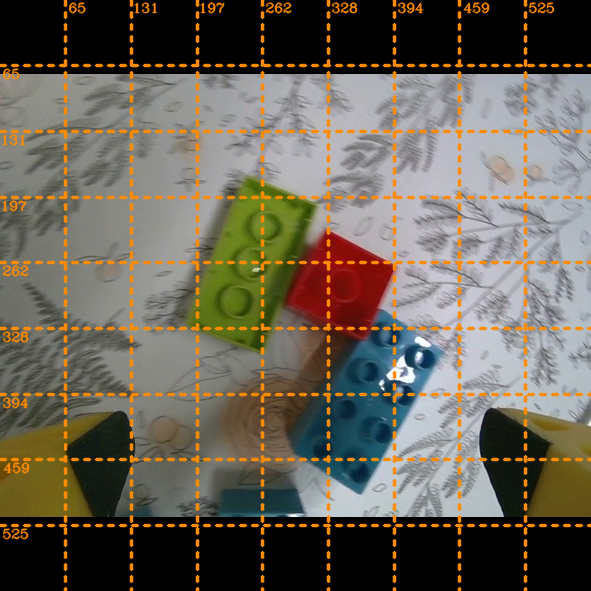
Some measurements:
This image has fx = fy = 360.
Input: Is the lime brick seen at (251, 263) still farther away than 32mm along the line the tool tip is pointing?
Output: yep
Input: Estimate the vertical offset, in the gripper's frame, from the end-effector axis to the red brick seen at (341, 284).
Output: 16mm up
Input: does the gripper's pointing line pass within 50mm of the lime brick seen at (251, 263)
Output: yep
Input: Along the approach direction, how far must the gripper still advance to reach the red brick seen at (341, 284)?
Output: 56mm
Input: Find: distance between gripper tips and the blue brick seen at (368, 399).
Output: 48mm
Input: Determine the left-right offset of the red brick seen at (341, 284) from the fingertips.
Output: 14mm right
